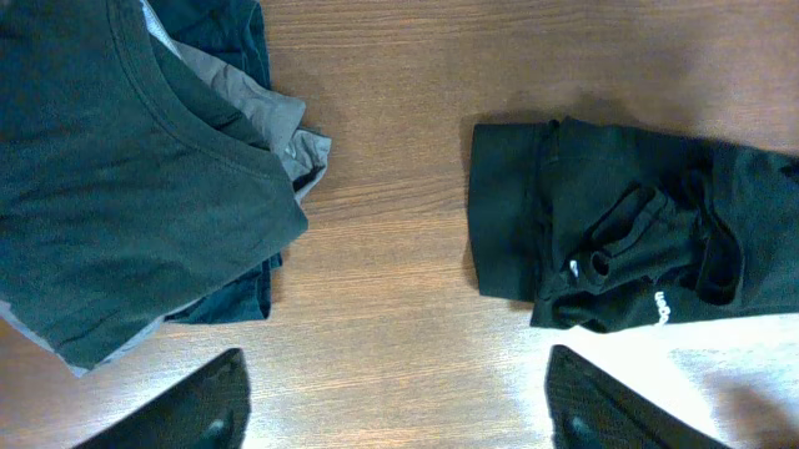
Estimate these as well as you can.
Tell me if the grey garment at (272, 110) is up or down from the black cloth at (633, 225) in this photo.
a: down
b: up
b: up
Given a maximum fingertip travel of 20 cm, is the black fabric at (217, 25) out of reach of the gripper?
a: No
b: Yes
b: Yes
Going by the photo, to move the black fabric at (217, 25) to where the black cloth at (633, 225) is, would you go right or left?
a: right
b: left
a: right
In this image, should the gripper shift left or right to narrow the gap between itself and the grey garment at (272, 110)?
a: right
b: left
b: left
